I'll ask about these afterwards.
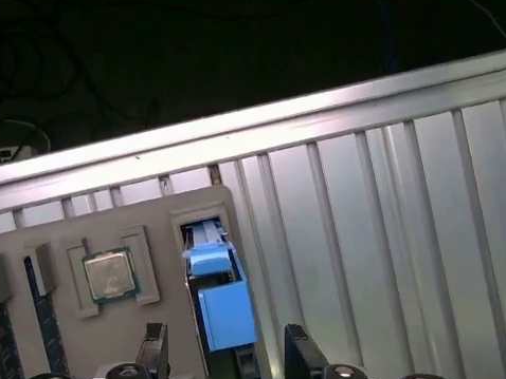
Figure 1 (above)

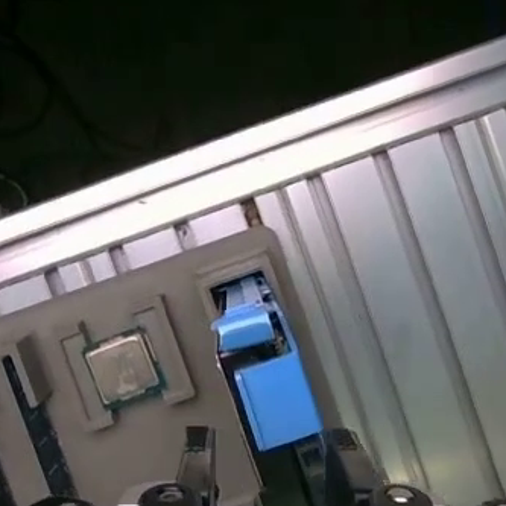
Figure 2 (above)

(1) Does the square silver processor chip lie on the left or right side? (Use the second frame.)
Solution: Left.
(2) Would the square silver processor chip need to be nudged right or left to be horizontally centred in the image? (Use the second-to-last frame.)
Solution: Right.
